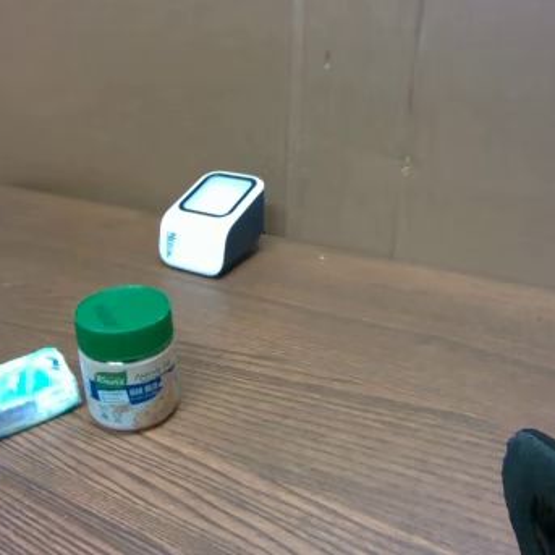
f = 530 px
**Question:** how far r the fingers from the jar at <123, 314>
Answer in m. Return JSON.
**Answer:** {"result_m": 0.274}

